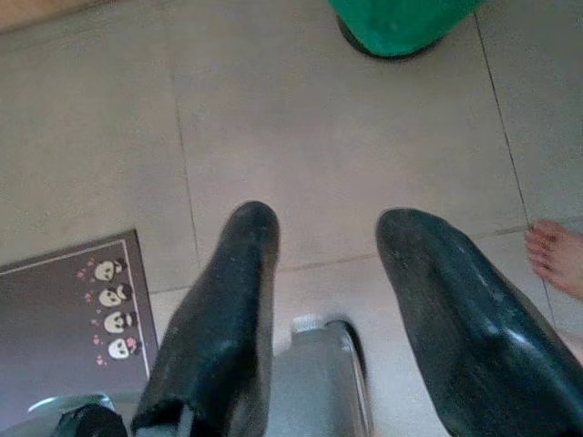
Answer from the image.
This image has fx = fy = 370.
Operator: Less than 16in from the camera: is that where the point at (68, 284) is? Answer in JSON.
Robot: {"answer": false}
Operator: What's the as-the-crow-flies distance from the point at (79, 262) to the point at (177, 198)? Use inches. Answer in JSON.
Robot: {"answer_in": 9.2}
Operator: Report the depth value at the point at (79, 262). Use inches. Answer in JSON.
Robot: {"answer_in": 28.1}
